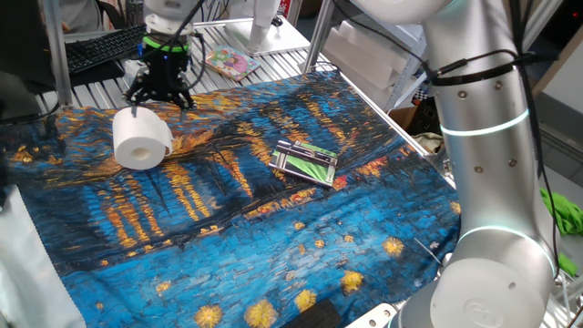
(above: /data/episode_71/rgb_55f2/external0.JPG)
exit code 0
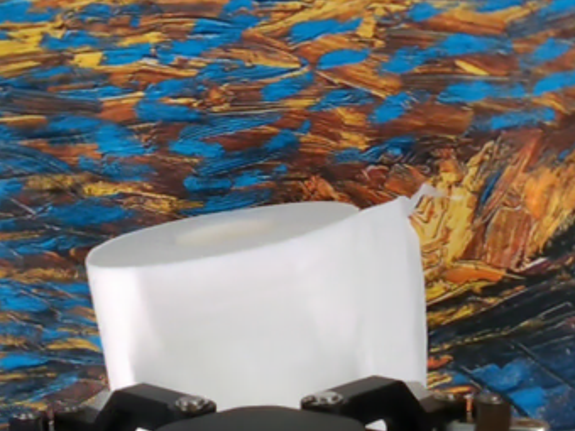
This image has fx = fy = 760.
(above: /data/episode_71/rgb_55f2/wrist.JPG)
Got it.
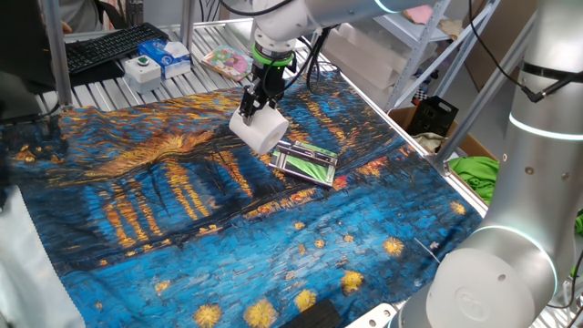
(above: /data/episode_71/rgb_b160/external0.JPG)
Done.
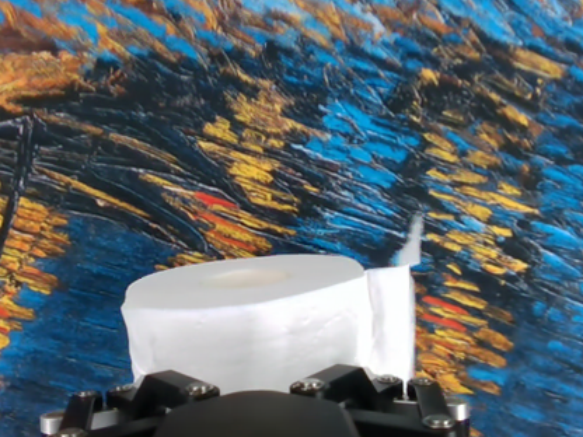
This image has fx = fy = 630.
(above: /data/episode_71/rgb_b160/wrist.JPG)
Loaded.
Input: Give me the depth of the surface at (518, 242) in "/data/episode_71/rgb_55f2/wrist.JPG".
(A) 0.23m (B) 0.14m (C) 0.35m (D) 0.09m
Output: (C) 0.35m
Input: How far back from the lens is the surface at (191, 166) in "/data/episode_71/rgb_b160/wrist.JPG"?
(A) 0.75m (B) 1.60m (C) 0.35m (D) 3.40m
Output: (C) 0.35m
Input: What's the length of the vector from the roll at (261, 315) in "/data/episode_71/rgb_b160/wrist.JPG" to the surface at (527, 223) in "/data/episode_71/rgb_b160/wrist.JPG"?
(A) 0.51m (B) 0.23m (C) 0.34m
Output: (B) 0.23m
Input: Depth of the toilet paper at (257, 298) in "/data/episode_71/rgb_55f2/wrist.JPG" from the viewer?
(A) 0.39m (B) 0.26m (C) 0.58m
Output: (B) 0.26m
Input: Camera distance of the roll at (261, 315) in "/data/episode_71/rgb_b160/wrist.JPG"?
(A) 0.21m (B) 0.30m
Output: (A) 0.21m
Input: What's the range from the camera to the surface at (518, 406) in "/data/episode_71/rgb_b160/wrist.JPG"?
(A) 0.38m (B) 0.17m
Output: (A) 0.38m
